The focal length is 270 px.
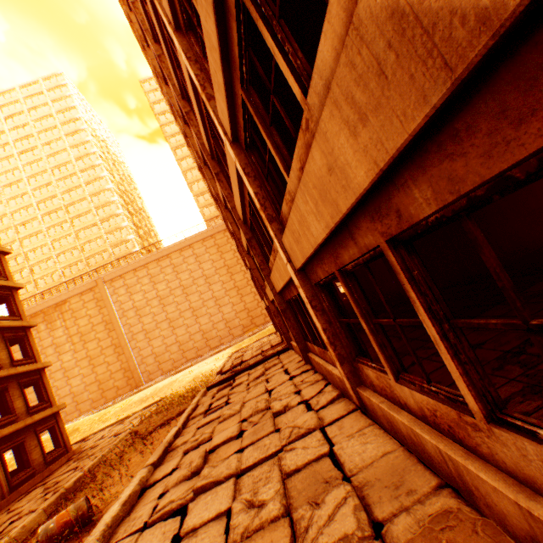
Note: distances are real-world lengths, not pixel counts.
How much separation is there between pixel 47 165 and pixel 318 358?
7219 cm

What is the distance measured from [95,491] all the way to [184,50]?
13210 millimetres

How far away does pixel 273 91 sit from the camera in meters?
3.20

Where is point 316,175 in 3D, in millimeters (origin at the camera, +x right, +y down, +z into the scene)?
(426, -920, 2594)

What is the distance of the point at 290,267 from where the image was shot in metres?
5.33

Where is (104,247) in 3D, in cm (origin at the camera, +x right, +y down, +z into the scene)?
(-3333, -483, 5428)

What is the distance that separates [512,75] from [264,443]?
6.07 metres

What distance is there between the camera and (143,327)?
43281mm

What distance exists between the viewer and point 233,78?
4.09 metres

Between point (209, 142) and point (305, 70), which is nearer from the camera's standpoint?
point (305, 70)

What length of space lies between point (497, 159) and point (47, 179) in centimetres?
7488

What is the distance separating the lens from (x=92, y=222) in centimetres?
5500

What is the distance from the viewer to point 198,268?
45344mm

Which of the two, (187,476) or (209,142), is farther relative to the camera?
(209,142)

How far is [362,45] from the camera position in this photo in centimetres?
140

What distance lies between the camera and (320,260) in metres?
4.05

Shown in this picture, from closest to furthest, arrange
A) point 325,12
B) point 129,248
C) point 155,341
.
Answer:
point 325,12 < point 155,341 < point 129,248

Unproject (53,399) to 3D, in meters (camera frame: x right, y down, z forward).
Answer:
(-14.89, 8.74, 18.58)

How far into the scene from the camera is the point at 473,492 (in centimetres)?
244

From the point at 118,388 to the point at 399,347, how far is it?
47.2 meters

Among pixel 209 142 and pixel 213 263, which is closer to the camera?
pixel 209 142

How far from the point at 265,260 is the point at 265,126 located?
657cm

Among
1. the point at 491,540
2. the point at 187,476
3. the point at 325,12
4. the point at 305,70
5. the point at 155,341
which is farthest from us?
the point at 155,341
